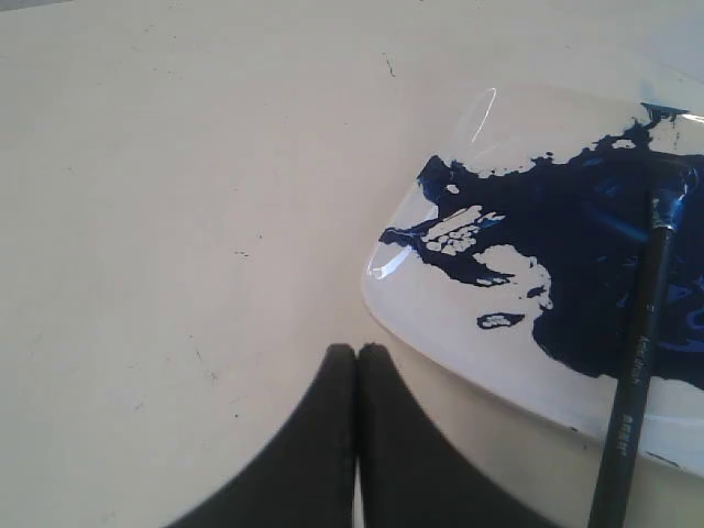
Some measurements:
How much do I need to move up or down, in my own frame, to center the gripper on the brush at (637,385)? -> Down: 70 mm
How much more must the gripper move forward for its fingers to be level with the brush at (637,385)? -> Approximately 98 mm
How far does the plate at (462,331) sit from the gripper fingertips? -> Approximately 159 mm
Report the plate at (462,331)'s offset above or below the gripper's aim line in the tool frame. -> Down: 65 mm
